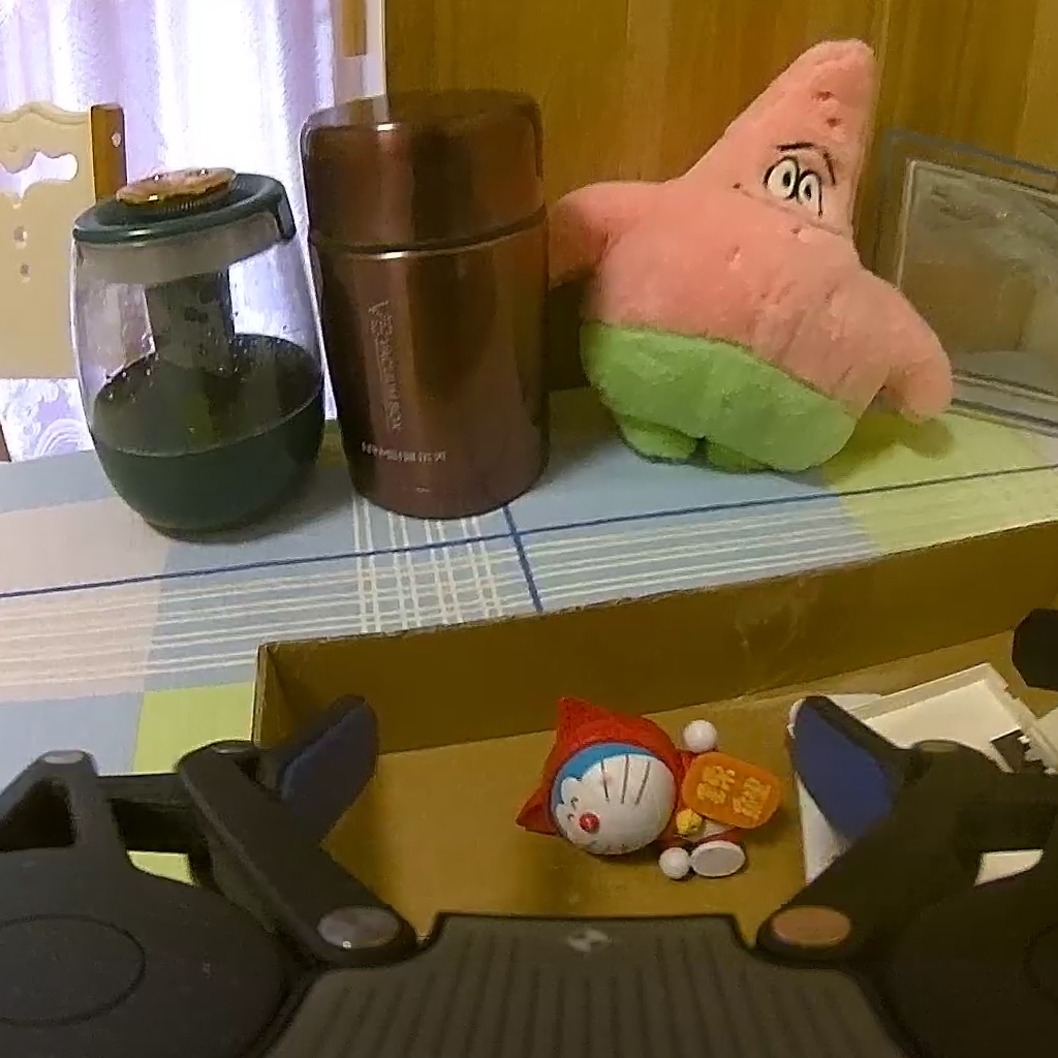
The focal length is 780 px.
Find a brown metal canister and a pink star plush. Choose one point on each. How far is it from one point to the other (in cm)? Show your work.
Brown metal canister: at (431, 317), depth ~ 32.1 cm
Pink star plush: at (752, 275), depth ~ 33.5 cm
Gap across the image ~ 14.4 cm
Depth gap = 33.5 - 32.1 = 1.4 cm
Total distance = sqrt(gap across the image**2 + depth gap**2) = sqrt(14.4**2 + 1.4**2) = 14.5 cm
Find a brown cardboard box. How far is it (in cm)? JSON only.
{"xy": [711, 627], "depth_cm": 26.1}
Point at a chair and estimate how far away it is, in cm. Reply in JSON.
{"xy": [20, 236], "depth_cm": 77.6}
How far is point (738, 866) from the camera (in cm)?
22.4
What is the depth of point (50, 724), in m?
0.25
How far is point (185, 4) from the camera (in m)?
0.87
